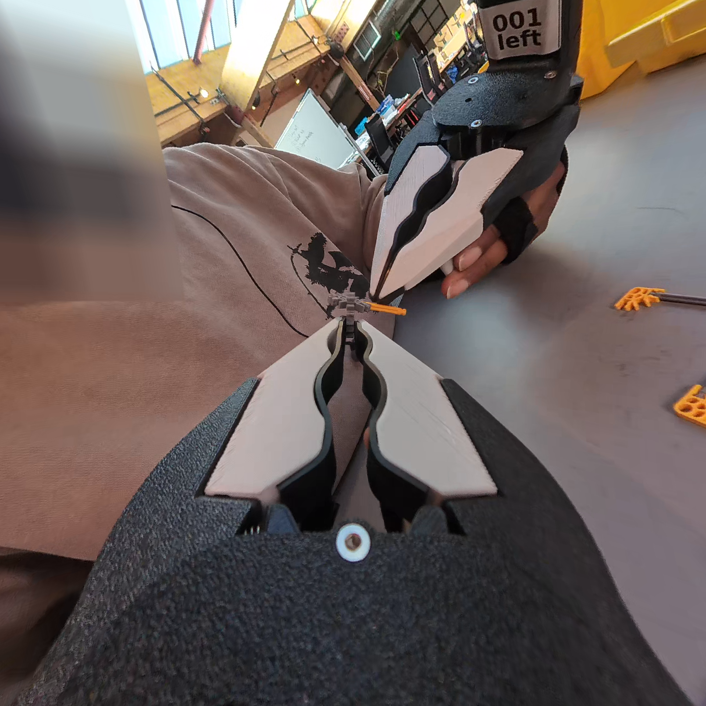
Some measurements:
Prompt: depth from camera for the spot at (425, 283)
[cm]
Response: 36.5 centimeters, roughly.

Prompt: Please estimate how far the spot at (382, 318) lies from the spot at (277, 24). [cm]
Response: Estimated: 577.9 centimeters.

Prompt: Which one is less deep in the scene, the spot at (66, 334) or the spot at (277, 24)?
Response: Should be the spot at (66, 334).

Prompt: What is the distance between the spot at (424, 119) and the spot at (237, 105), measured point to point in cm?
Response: ~633.9 centimeters

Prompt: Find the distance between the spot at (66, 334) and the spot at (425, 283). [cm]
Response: 33.2 centimeters or so.

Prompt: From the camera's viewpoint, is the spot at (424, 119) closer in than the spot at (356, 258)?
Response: yes

